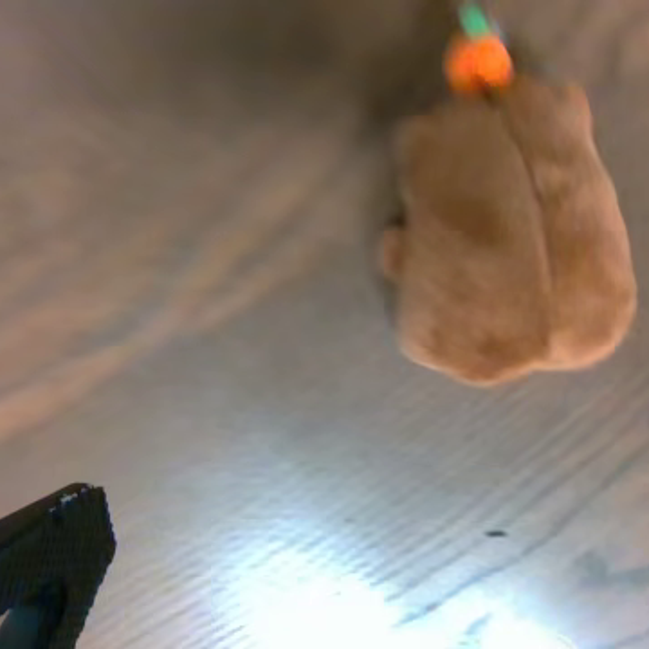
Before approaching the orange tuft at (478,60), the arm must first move 3 centimetres right and 7 centimetres up.
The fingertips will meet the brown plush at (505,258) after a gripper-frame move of 4 centimetres right, 2 centimetres up and 10 centimetres forward.
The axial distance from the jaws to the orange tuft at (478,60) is 16 centimetres.
